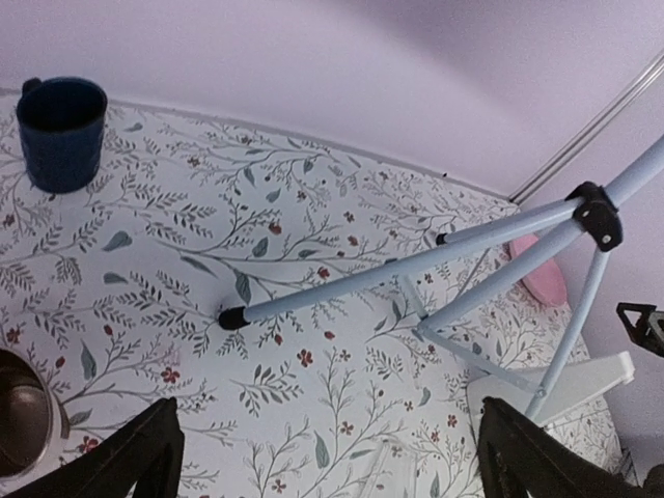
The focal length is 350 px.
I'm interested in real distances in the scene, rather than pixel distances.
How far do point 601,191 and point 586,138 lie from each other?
2.323 feet

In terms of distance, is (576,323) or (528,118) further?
(528,118)

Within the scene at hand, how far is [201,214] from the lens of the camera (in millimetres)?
359

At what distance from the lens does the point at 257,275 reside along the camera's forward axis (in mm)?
353

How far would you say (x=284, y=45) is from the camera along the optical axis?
411mm

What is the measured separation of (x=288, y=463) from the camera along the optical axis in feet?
0.85

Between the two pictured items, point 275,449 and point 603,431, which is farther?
point 603,431

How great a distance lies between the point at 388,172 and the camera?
59.3cm

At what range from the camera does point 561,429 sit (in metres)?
0.45

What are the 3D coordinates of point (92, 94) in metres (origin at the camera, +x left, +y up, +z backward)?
(0.229, 0.145, -0.269)

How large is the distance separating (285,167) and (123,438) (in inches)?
16.85

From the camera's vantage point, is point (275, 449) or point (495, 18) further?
point (495, 18)

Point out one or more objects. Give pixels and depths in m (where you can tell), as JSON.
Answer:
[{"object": "metronome", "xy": [560, 386]}, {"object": "tripod legs", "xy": [415, 265], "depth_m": 0.250}, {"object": "dark blue cup", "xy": [62, 133], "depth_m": 0.223}]

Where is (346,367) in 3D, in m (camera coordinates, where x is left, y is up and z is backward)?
(-0.017, -0.124, -0.341)

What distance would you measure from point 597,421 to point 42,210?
37.56 inches

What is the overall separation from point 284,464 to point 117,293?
20.4cm

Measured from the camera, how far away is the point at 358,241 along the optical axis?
1.501 feet

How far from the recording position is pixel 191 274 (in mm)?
316
